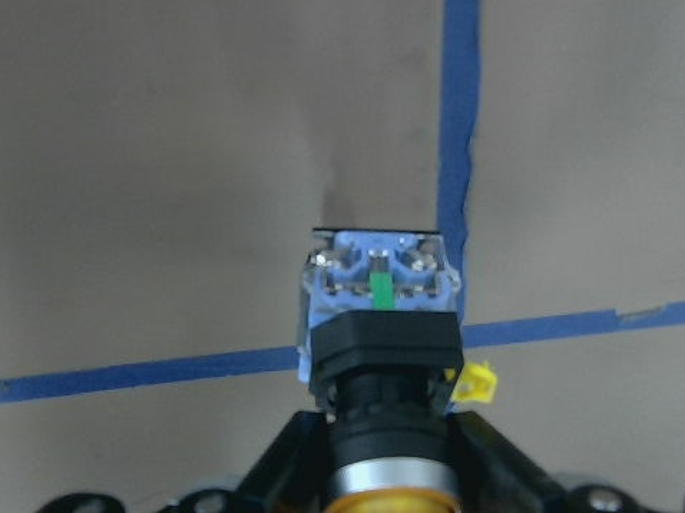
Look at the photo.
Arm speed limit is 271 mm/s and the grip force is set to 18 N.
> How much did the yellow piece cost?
The photo can't show that.
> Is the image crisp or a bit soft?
A bit soft and blurry.
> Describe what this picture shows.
A view from above of a black, blue and yellow part with a metal ring, over a plain greyish-brown surface marked with strips of blue tape.
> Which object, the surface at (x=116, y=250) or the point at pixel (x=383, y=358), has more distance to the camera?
the surface at (x=116, y=250)
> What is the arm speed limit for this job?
271 mm/s
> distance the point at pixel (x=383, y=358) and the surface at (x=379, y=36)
approx. 8.6 centimetres
